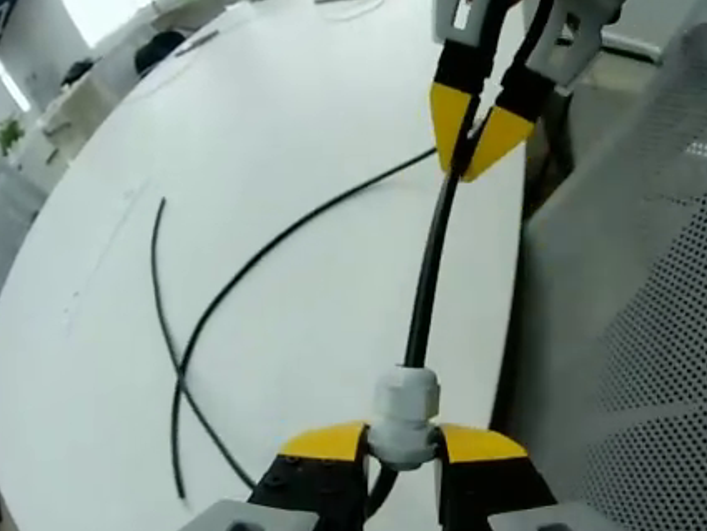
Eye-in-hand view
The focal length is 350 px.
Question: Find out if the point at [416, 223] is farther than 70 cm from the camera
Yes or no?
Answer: no

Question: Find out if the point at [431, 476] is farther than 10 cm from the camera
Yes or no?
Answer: yes

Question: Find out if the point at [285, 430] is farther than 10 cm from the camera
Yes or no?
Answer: yes

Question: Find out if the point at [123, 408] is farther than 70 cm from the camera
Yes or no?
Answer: no

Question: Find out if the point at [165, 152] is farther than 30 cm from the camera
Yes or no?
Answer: yes

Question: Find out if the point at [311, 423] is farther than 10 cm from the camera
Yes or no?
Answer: yes

